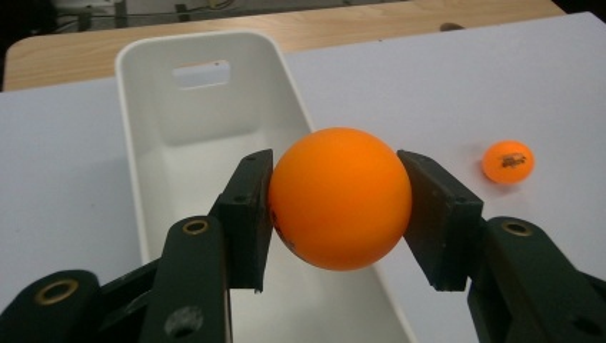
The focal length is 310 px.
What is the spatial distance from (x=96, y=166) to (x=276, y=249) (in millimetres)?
161

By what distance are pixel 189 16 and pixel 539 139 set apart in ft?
5.047

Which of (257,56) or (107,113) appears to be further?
(107,113)

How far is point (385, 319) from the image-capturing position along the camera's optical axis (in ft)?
0.467

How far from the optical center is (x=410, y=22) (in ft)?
1.488

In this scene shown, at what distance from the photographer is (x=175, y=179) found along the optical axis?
24.8cm

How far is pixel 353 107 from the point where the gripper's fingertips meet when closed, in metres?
0.222

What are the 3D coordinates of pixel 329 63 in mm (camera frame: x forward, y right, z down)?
(350, 30, -122)

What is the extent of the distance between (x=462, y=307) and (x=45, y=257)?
300 millimetres

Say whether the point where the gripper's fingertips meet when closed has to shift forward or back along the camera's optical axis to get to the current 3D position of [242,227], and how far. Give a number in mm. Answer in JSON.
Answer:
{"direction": "back", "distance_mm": 36}

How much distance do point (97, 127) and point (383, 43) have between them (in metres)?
0.323

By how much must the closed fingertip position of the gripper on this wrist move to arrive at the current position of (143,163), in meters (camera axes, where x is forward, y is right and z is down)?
(0.066, -0.102, -0.007)

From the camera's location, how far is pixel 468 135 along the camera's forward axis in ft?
1.054

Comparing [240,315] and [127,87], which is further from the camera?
[240,315]

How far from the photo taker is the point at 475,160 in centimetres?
30.6

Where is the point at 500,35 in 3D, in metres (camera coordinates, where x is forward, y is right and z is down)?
(0.427, 0.275, -0.190)

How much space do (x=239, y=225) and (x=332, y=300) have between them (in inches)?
6.24

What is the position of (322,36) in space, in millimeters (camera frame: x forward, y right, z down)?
(408, 25, -178)

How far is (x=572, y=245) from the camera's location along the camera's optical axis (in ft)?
0.893

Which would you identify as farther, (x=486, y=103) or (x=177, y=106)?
(x=486, y=103)

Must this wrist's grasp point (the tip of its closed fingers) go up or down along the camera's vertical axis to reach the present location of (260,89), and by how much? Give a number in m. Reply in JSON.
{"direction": "up", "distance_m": 0.067}

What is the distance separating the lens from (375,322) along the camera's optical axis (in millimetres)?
153

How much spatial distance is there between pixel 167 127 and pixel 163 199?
5.8 centimetres

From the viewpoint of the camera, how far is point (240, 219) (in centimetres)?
7.4

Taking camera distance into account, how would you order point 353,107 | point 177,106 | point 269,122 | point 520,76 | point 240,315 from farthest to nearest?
1. point 520,76
2. point 353,107
3. point 269,122
4. point 177,106
5. point 240,315

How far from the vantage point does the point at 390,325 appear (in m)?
0.138

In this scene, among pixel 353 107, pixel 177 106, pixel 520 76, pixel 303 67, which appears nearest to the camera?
pixel 177 106
